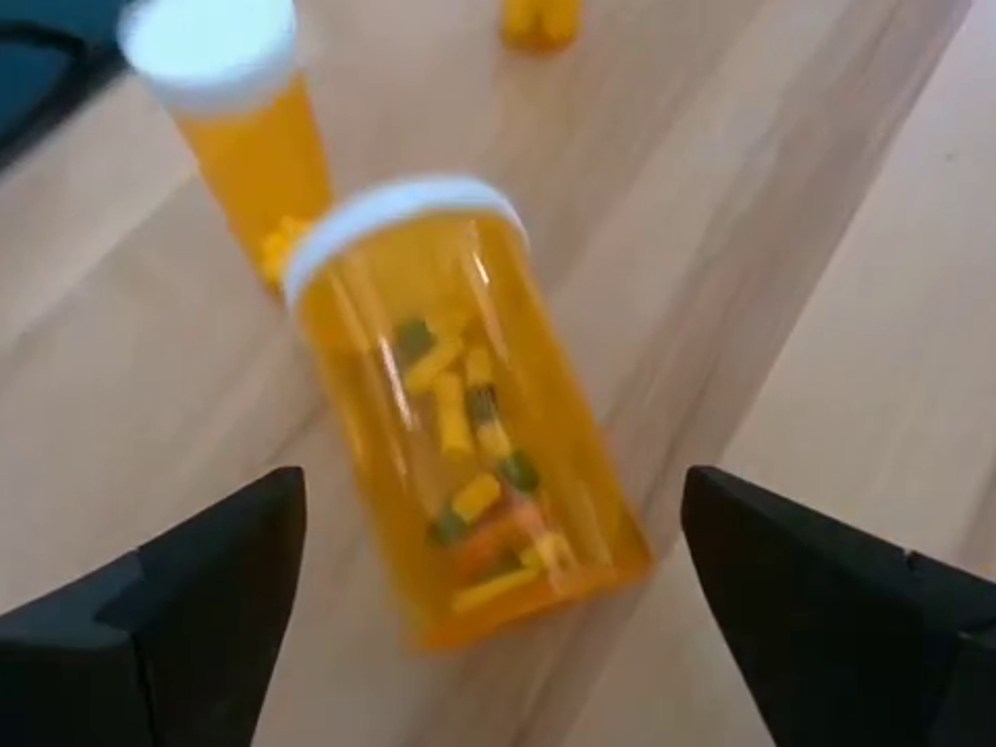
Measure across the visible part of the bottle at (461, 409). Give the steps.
True size ≈ 7.2 cm
Opposite edges: (378, 189), (537, 611)
Apparent size = √((537 - 378)² + (611 - 189)²) = 451 px
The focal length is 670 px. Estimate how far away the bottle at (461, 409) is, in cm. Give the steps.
Distance = focal length × true size / apparent size = 670 × 7.2 / 451 = 10.7 cm
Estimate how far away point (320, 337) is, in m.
0.11
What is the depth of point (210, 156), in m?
0.11
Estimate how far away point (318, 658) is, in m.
0.12
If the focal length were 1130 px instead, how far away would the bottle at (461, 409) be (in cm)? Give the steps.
Distance = focal length × true size / apparent size = 1130 × 7.2 / 451 = 18.0 cm
